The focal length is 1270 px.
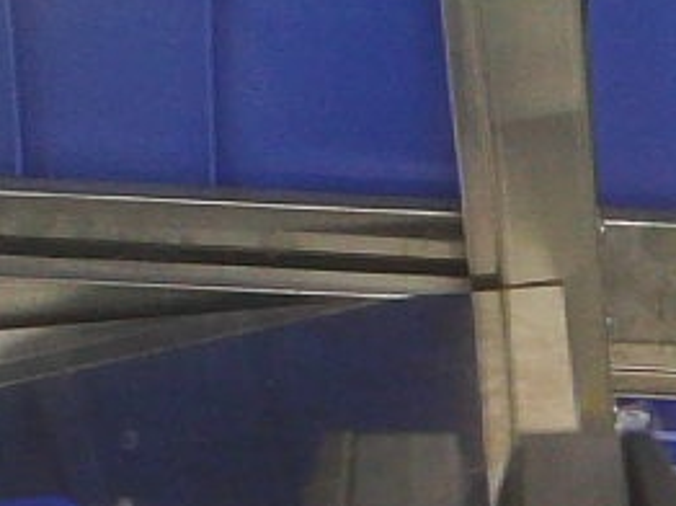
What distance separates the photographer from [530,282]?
1.966 feet

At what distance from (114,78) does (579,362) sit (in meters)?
0.275

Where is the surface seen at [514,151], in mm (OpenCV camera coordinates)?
(81, -47, 579)

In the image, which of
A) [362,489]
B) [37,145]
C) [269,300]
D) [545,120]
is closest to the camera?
[362,489]

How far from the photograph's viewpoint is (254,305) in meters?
0.633

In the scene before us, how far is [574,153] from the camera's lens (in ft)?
1.883

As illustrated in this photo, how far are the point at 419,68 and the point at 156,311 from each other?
17.6cm

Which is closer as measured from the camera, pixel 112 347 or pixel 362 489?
pixel 362 489

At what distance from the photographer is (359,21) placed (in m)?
0.635

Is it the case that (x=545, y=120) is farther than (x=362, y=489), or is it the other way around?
(x=545, y=120)

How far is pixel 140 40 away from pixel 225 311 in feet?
0.475

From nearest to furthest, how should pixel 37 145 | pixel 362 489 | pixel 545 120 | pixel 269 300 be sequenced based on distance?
1. pixel 362 489
2. pixel 545 120
3. pixel 269 300
4. pixel 37 145

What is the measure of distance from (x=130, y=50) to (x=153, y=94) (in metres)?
0.025

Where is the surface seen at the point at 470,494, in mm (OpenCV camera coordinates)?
(11, 20, 105)

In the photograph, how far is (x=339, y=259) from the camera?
25.65 inches

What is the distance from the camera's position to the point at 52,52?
664 mm

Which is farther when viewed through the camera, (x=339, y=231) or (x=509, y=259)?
(x=339, y=231)

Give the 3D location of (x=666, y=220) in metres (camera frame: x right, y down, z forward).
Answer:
(0.166, -0.016, 0.630)

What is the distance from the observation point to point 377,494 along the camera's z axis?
10.4 cm

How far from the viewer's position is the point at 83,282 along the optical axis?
0.636 m

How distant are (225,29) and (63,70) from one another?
0.087 metres

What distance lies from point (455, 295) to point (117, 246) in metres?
0.181

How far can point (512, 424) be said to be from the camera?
19.34 inches
